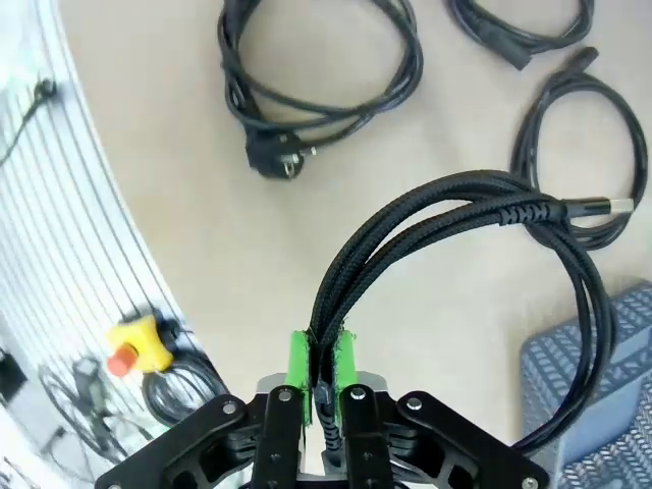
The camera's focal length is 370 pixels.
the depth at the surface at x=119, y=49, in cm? The camera is 25.6 centimetres from the surface at x=119, y=49.
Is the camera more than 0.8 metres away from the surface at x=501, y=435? no
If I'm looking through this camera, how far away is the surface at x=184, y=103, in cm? 27.3 centimetres.
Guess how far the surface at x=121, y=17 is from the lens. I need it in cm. 24.5 centimetres or so.
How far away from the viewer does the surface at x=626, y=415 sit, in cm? It's roughly 37.7 centimetres from the lens.
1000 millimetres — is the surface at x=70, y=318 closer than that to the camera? yes
